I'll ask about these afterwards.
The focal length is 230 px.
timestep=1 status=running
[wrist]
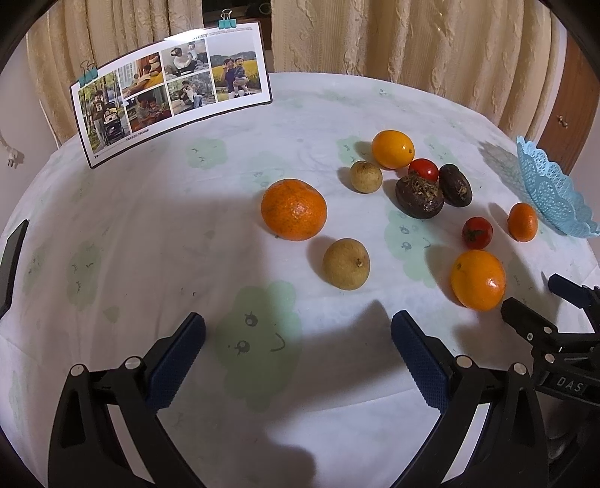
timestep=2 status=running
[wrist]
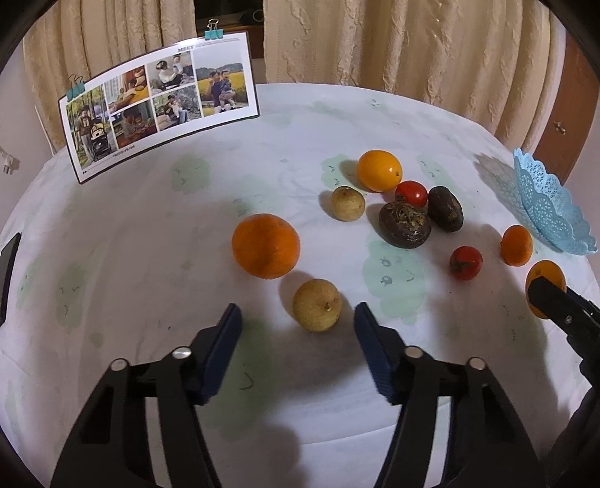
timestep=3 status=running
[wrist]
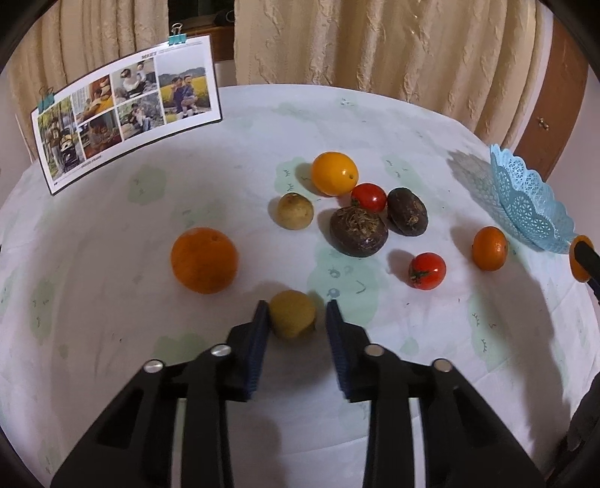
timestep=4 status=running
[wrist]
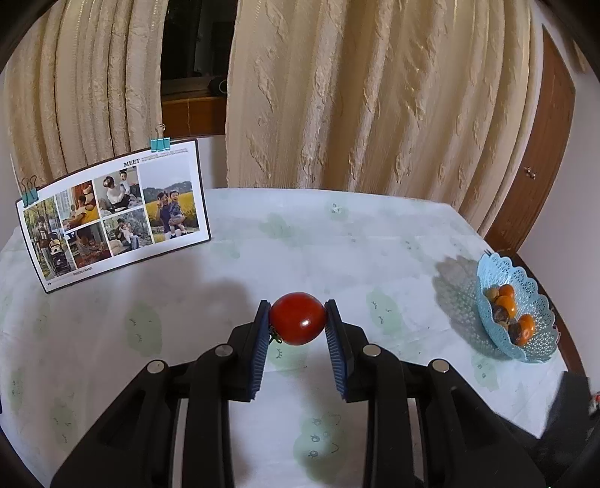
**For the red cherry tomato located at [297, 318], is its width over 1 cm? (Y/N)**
Y

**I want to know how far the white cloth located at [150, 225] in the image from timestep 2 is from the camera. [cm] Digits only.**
16.8

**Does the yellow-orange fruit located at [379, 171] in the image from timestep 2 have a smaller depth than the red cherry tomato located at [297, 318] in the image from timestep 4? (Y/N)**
N

